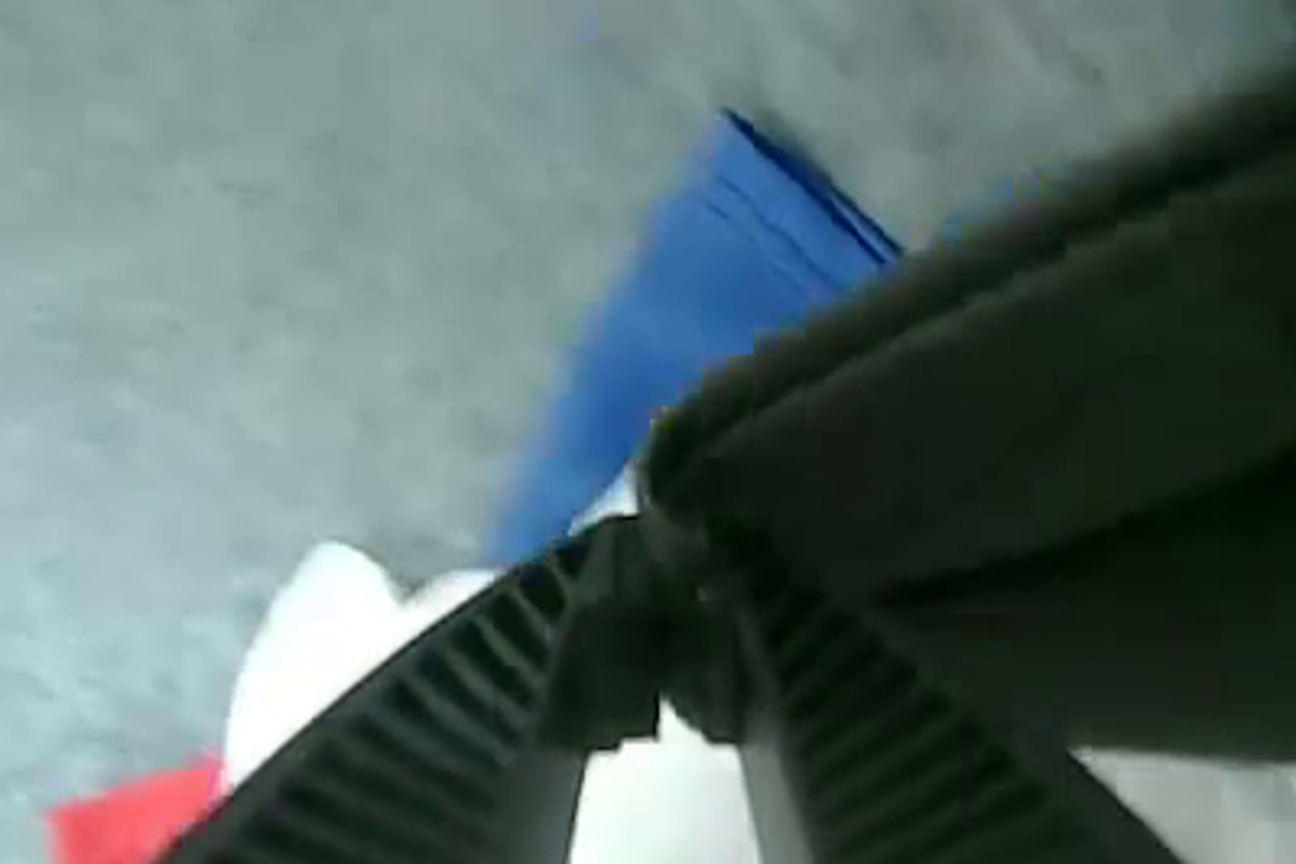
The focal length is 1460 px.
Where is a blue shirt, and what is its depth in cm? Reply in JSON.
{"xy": [693, 306], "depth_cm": 30.8}
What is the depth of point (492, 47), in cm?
35.8
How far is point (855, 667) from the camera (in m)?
0.109
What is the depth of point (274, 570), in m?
0.361
